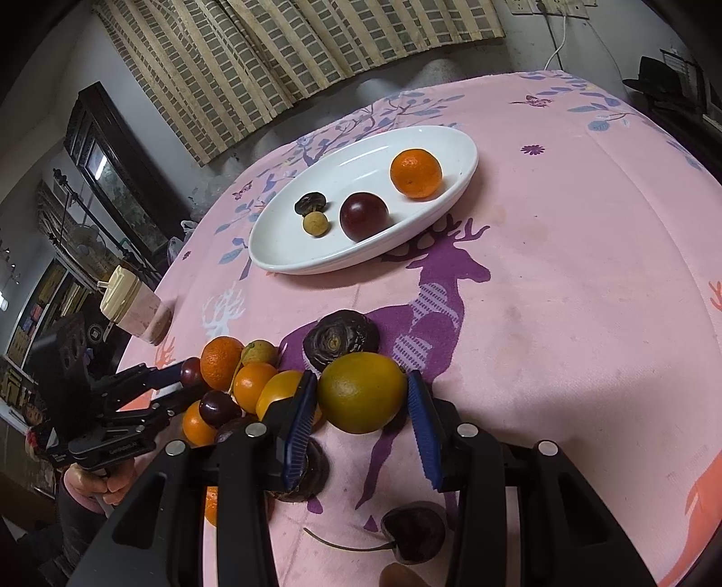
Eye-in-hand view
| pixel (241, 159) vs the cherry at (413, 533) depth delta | 105 cm. |
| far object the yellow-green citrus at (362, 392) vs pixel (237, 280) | Pixel (237, 280). |
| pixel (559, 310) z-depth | 12 cm. |
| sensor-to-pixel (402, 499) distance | 11 cm. |
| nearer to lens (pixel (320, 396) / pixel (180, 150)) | Pixel (320, 396). |
